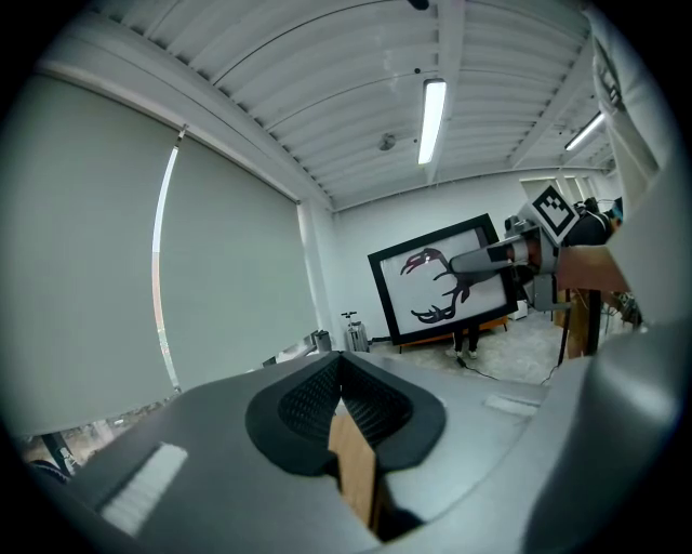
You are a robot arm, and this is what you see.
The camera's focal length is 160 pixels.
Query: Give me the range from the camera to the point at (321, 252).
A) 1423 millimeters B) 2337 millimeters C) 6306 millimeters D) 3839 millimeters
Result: B
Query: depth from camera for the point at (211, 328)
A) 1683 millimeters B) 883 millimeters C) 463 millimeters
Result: B
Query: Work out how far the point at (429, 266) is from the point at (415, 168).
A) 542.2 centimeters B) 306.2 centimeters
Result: B
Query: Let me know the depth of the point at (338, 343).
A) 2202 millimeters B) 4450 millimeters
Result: A
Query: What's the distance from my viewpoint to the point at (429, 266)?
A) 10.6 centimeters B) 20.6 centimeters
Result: B
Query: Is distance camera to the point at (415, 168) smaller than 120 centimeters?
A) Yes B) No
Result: B
